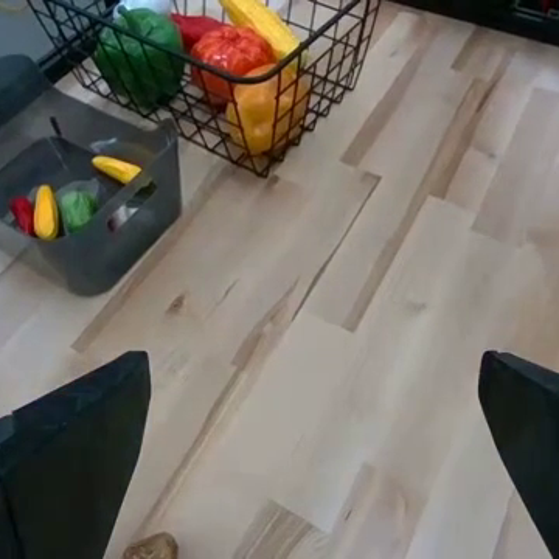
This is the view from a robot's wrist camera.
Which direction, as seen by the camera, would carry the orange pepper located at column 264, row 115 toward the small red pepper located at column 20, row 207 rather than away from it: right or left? Left
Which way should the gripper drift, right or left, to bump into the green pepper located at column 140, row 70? Left
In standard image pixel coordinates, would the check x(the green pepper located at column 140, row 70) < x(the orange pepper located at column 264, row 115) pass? Yes
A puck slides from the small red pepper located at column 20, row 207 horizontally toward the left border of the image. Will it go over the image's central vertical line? No
